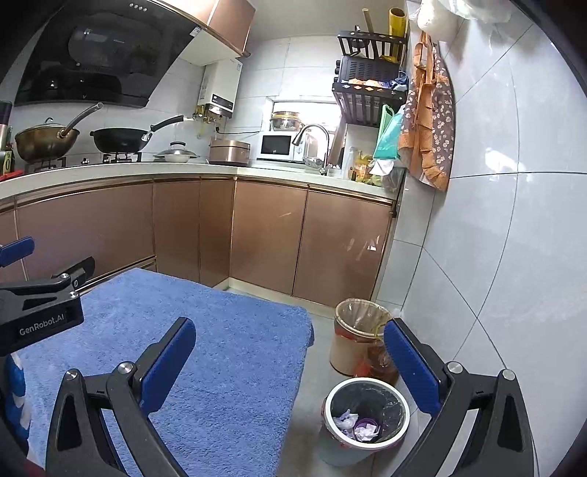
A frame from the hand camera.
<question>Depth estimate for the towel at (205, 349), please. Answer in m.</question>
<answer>0.386 meters</answer>
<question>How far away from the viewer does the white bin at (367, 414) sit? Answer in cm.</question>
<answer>57.3 centimeters</answer>
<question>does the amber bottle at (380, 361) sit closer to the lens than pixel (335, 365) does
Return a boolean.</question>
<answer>True</answer>
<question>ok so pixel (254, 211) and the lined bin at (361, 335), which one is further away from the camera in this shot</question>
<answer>Pixel (254, 211)</answer>
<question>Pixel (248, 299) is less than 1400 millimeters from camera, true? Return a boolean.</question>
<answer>True</answer>
